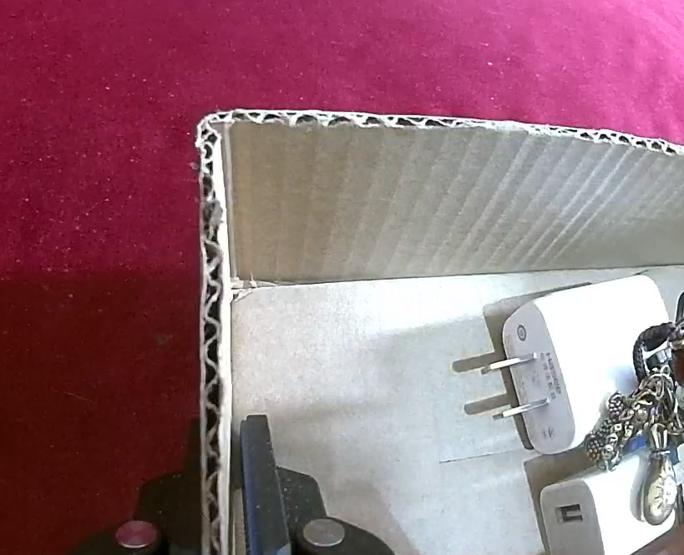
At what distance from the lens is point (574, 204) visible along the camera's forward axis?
0.17 meters

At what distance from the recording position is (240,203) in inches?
5.82

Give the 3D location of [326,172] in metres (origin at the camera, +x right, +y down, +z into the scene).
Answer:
(-0.004, -0.029, 0.140)

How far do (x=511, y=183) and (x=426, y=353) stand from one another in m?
0.07

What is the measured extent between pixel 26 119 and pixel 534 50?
302 mm

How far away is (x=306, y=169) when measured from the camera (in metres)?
0.14

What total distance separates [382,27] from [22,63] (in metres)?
0.21

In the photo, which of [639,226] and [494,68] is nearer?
[639,226]

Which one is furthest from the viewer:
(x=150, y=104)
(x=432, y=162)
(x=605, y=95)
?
(x=605, y=95)

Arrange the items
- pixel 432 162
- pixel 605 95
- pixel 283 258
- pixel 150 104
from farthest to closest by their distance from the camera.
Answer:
pixel 605 95
pixel 150 104
pixel 283 258
pixel 432 162

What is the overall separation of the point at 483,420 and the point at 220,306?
11.0 cm

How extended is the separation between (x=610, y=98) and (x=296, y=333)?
0.26 meters

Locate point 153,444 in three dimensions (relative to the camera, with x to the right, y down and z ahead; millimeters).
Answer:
(-64, 59, 164)

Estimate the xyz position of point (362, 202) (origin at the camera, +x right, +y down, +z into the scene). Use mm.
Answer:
(6, -22, 153)

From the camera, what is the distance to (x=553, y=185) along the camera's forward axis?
0.510ft

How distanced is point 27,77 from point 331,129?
0.21 m

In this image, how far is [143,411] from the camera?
6.62 inches

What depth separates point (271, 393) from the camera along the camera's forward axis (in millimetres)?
168

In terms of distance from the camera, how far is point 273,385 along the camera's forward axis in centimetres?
16.9

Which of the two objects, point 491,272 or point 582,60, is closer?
point 491,272

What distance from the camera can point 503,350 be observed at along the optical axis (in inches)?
7.31

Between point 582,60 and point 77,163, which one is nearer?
point 77,163

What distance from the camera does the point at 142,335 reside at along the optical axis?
179 mm
